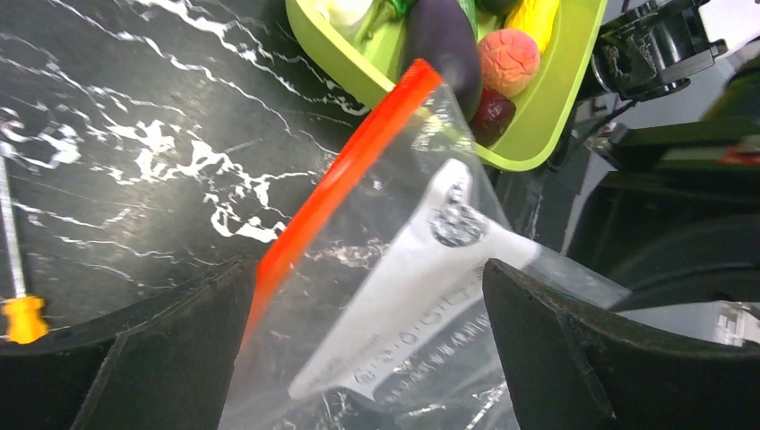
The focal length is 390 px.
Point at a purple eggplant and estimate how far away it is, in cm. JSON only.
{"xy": [442, 44], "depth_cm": 31.2}
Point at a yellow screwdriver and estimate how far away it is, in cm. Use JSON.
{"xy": [22, 308], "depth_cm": 22.6}
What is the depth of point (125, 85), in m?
0.27
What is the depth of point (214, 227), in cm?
28.8
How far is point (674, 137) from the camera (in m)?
0.16
